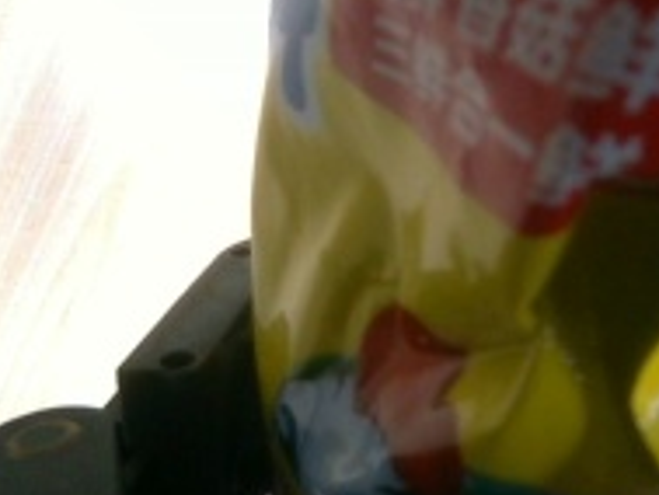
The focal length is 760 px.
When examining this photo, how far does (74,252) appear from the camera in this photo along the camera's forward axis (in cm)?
26.5

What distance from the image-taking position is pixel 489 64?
5.0cm

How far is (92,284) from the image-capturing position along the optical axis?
284 millimetres

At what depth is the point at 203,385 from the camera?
77 mm

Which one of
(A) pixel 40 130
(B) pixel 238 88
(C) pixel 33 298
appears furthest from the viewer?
(B) pixel 238 88

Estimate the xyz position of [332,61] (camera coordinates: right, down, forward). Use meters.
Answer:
(0.000, -0.015, 0.062)

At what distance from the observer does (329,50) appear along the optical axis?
0.062 meters

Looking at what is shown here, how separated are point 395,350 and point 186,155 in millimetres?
246

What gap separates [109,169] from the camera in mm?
260

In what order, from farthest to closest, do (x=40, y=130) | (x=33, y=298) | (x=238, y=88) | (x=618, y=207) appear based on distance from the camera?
(x=238, y=88) > (x=33, y=298) > (x=40, y=130) > (x=618, y=207)

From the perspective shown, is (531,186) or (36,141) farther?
(36,141)

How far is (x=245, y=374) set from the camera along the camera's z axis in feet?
0.271

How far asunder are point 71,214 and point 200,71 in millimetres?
67

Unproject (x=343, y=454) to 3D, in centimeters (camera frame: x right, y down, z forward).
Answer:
(0.1, 1.7, 6.5)

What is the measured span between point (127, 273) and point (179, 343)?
22.7 cm

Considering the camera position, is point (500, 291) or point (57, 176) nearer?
point (500, 291)

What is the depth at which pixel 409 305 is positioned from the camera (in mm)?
60

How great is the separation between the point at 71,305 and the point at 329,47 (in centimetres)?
23.4

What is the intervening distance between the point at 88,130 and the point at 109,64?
2.1 cm

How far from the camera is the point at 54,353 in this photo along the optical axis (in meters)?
0.282

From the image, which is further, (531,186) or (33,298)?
(33,298)

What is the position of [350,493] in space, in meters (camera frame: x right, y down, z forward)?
(0.002, 0.020, 0.063)
